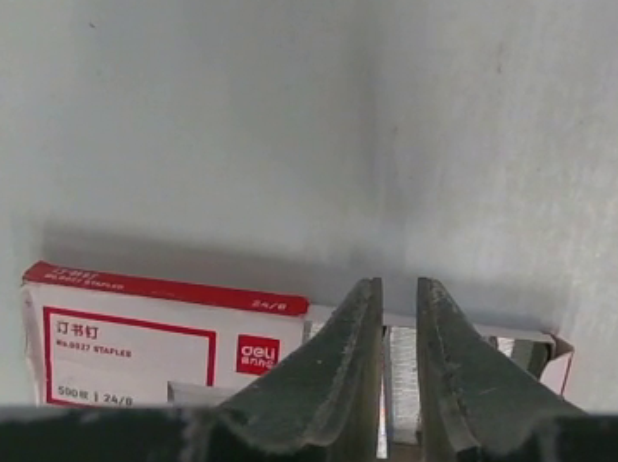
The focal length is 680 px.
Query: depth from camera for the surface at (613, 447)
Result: About 1.2 in.
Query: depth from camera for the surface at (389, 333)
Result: About 6.4 in.
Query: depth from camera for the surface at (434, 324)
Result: About 4.4 in.
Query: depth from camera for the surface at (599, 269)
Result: About 6.1 in.
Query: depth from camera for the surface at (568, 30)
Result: About 5.5 in.
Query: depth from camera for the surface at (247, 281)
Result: About 6.7 in.
